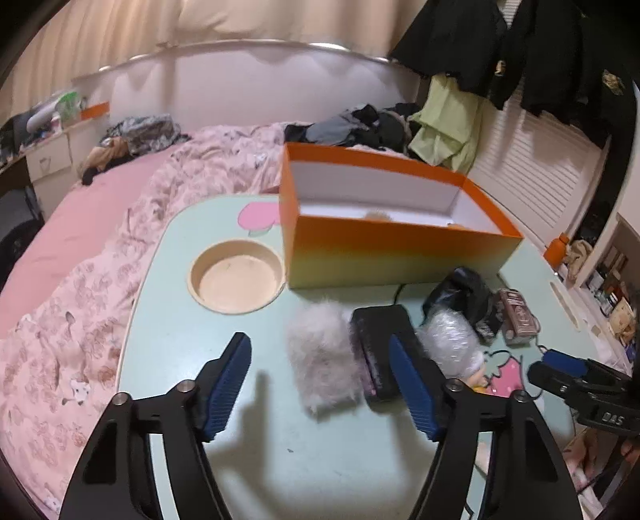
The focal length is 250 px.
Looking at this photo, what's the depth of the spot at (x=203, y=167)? Around 67.3 centimetres.
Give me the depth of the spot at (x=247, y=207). It's 24.8 centimetres away.
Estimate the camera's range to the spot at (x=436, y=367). Around 8.2 centimetres.
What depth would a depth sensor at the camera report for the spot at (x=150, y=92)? Roughly 80.1 centimetres.
